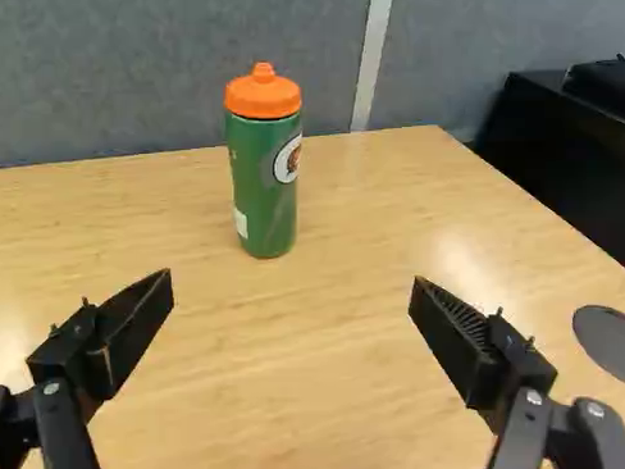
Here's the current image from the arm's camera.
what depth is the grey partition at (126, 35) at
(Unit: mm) 458
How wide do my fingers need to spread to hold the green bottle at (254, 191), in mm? 67
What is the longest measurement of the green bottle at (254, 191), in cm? 21.2
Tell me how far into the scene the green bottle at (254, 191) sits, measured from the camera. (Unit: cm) 30.8
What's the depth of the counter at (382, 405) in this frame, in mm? 256
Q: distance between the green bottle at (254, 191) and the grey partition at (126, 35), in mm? 361
